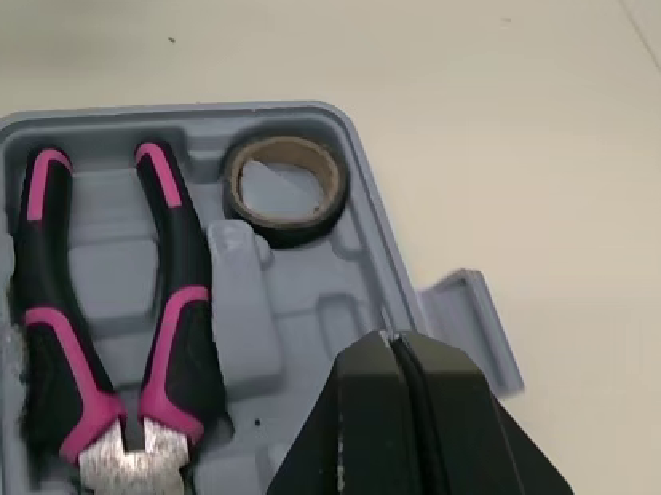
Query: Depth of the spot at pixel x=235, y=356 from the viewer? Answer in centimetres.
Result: about 17.9 centimetres
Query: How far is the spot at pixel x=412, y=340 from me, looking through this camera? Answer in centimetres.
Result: about 8.7 centimetres
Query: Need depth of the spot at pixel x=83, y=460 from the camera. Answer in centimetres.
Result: about 15.2 centimetres
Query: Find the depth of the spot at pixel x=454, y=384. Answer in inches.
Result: about 2.9 inches
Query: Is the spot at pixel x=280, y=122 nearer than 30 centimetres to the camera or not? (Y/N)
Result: Y
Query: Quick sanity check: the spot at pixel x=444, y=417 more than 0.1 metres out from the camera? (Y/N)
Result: N
